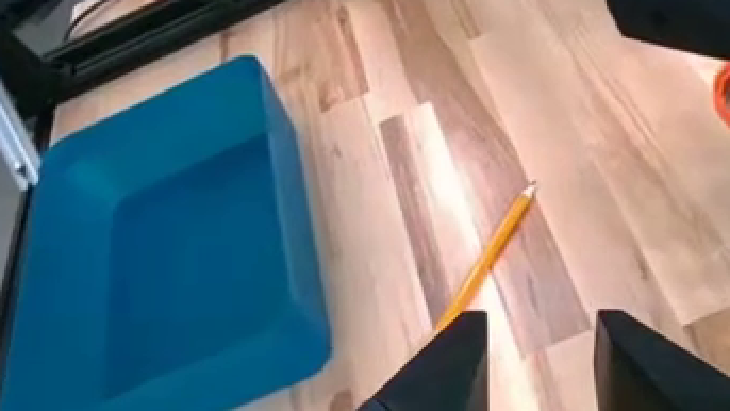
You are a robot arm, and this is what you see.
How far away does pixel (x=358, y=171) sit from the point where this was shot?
52.5cm

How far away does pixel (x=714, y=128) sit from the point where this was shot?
41.4cm

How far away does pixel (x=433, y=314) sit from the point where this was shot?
42.4cm

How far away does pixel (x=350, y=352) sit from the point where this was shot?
43.5cm

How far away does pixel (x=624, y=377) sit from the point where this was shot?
8.4cm

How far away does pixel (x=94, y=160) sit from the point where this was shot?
59.2cm

